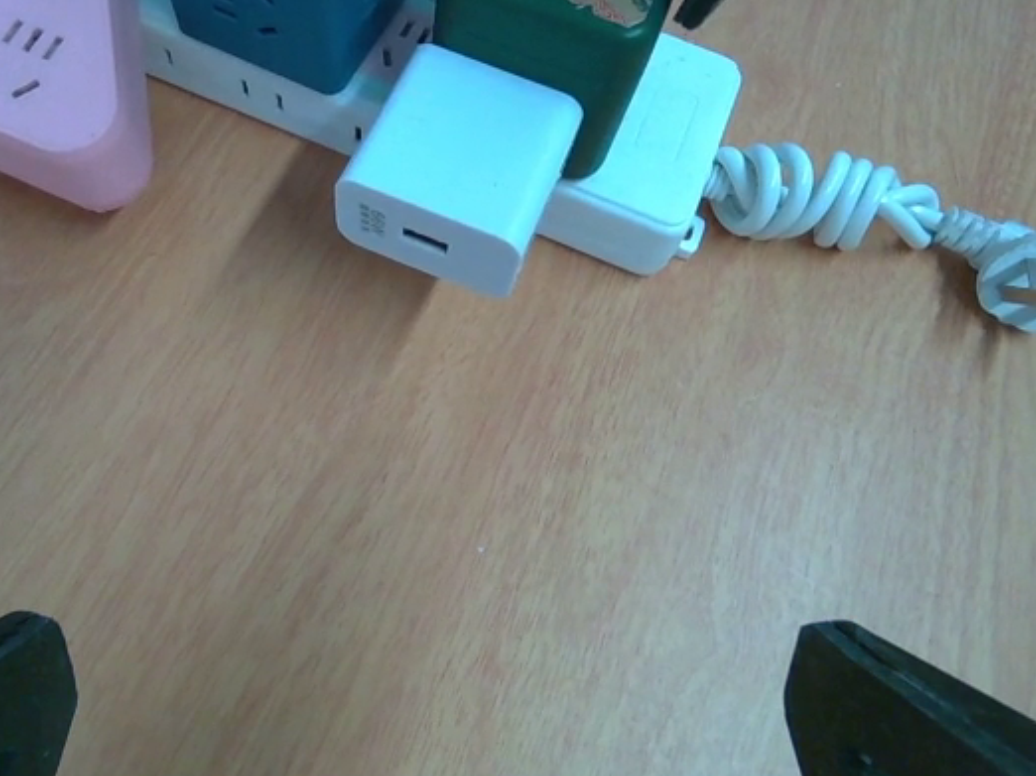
Q1. For a person facing the camera, which one is on their right, the white charger or the plug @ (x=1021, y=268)?
A1. the white charger

Q2. Someone faces the lens and wants the white charger. Starting from the plug, which way should they reach, their left or right?
A2. right

